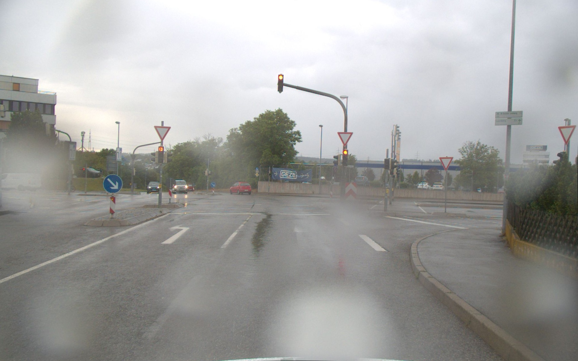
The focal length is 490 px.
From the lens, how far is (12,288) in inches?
263

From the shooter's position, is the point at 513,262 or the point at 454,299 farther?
the point at 513,262

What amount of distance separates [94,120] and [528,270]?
13045mm

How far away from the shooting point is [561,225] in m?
7.79

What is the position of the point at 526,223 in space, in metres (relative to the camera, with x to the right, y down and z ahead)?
(4.43, 0.83, 9.27)

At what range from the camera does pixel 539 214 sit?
9058 mm

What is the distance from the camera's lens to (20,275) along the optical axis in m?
7.49

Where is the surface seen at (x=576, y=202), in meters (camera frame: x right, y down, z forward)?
(4.67, 0.39, 8.05)

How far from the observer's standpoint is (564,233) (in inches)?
332

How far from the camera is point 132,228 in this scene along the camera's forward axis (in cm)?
1574

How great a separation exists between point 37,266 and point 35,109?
8120 cm

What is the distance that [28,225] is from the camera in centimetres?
1518

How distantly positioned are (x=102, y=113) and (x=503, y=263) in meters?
12.5

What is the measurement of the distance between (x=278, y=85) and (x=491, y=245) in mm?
15499

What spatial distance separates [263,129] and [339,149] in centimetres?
4286

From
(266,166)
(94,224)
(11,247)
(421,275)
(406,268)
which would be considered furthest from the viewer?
(266,166)

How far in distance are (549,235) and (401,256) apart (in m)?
2.91

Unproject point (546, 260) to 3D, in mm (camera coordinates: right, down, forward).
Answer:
(4266, 1332, 8218)

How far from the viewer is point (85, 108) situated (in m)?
15.3

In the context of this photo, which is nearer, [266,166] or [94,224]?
[94,224]

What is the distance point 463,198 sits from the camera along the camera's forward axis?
51.2 m

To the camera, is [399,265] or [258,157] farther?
[258,157]

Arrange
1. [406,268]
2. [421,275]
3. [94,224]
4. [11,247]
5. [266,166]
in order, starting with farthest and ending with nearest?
[266,166] → [94,224] → [11,247] → [406,268] → [421,275]
